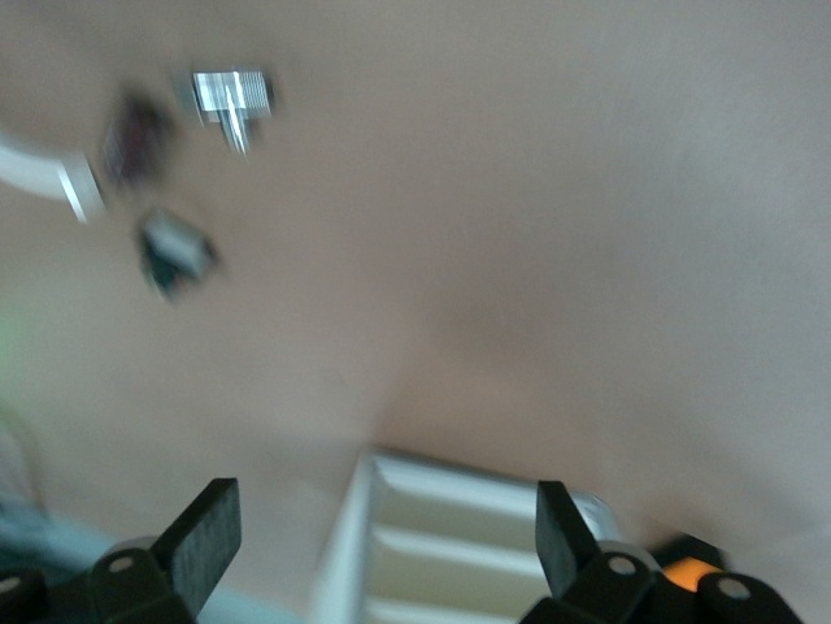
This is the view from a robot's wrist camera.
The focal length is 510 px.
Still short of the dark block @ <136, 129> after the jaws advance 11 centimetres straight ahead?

Yes.

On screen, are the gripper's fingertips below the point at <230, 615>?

No.

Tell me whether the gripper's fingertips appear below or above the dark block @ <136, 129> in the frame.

Below.

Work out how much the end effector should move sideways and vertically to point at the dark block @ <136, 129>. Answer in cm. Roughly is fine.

Left 17 centimetres / up 17 centimetres.

